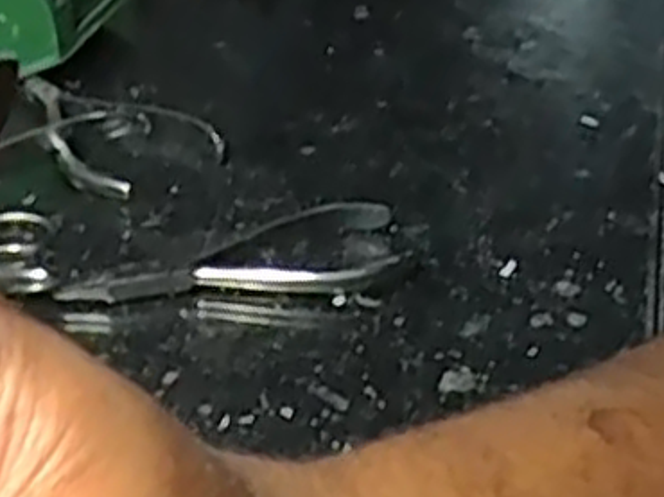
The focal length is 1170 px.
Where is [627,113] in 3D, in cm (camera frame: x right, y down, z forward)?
(13.5, -6.2, 54.2)

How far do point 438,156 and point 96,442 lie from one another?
36.5cm

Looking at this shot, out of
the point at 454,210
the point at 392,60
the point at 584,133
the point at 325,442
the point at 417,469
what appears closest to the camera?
the point at 417,469

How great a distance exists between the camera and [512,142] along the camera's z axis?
0.515 m

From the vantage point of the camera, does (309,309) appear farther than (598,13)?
No

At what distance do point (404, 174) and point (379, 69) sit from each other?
11.5 cm

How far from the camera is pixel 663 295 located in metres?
0.422

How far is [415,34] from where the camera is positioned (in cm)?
62.1

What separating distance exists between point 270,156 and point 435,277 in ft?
0.363

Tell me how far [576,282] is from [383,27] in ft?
0.817

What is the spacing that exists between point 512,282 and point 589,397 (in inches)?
7.03

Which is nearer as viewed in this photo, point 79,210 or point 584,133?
point 79,210

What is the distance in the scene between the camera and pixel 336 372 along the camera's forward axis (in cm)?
37.9

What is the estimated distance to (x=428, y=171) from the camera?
491mm

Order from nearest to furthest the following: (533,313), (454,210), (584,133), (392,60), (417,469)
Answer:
(417,469) < (533,313) < (454,210) < (584,133) < (392,60)

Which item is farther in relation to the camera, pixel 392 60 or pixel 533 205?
pixel 392 60

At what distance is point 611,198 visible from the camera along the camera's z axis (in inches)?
18.85

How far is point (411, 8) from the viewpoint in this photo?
65.3cm

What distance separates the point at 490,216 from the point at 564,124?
0.095m

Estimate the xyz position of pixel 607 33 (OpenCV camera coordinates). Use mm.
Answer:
(147, -115, 624)

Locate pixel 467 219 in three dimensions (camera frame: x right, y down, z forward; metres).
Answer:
(0.052, -0.012, 0.459)

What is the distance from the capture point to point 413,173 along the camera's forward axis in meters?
0.489

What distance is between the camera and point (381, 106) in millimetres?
547
